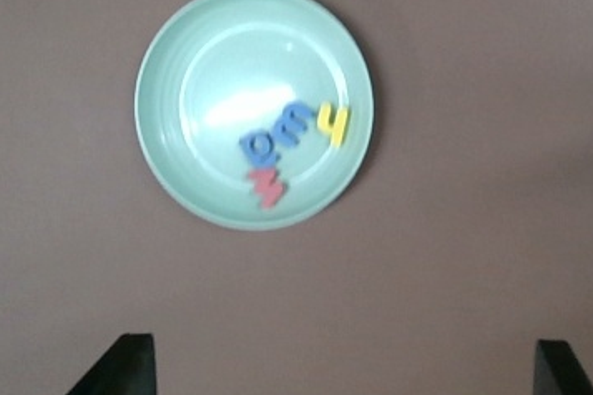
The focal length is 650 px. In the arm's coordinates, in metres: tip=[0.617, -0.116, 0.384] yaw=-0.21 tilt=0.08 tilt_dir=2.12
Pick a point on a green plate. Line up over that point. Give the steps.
Green plate: pixel (208, 78)
Going straight down, the gripper lands at: (401, 187)
Error right in the picture ≈ -0.164 m
Error up in the picture ≈ 0.096 m
Picture right, in the arm's axes = (cos(yaw), sin(yaw)) = (cos(-0.21), sin(-0.21)) = (0.978, -0.208)
Picture up, in the arm's axes = (-sin(yaw), cos(yaw)) = (0.208, 0.978)
Move = error right × picture right + error up × picture up = -0.164 × (0.978, -0.208) + 0.096 × (0.208, 0.978) = (-0.140, 0.128) m
Goal = tip + move = (0.617, -0.116) + (-0.140, 0.128) = (0.477, 0.012) m
Distance to move = √((-0.140)² + 0.128²) = 0.190 m
Already lined up (within 0.02 m)? 0.190 ≥ 0.02, so no
